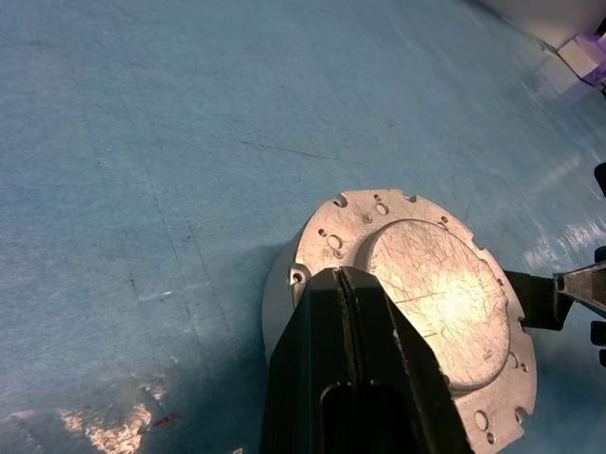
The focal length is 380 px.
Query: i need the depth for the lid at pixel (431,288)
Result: ~117 millimeters
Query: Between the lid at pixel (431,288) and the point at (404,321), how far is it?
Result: ~45 millimeters
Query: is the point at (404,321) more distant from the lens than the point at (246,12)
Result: nope
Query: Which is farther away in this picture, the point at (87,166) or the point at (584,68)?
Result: the point at (584,68)
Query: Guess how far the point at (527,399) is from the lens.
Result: ~121 millimeters
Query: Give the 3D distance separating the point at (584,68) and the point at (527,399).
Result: ~912 millimeters
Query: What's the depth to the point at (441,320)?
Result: ~113 millimeters
